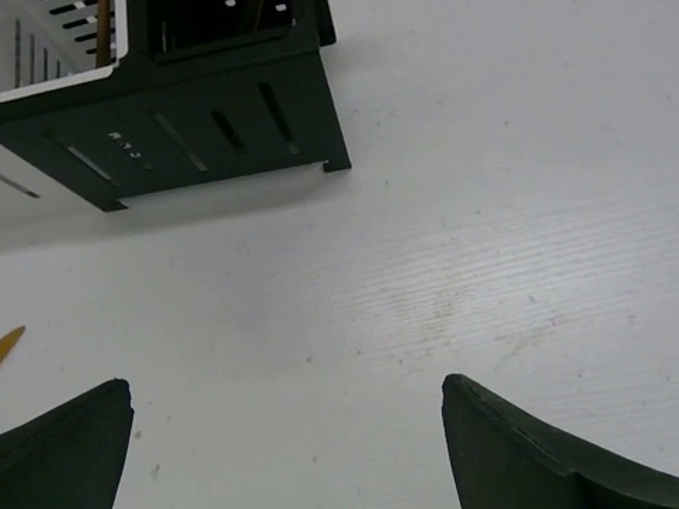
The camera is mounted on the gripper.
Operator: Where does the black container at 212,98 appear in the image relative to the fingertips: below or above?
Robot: Above
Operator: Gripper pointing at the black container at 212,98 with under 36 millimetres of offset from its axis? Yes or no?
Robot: No
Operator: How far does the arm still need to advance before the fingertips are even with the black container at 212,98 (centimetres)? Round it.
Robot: 19 centimetres
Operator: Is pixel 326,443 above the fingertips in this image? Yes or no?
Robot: No
